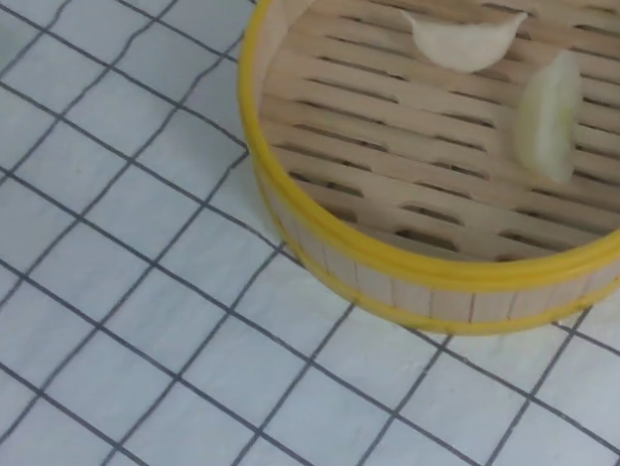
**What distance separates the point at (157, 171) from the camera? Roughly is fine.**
49 cm.

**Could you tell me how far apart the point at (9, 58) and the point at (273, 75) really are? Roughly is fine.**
17 cm.

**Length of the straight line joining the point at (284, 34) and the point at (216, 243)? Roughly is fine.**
11 cm.

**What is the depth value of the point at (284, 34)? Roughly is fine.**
48 cm.

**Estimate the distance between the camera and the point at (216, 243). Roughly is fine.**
47 cm.

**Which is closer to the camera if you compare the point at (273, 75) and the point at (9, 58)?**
The point at (273, 75).

